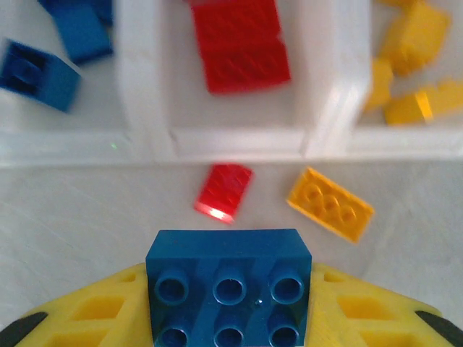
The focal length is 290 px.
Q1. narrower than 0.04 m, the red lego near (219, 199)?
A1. yes

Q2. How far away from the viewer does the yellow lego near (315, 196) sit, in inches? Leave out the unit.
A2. 8.7

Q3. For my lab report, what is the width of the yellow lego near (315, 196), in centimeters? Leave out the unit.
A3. 3.3

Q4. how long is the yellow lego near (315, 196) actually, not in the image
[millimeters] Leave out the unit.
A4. 66

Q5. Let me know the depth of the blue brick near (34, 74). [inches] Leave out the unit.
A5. 7.2

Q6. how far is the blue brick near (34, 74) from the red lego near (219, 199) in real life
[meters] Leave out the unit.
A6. 0.150

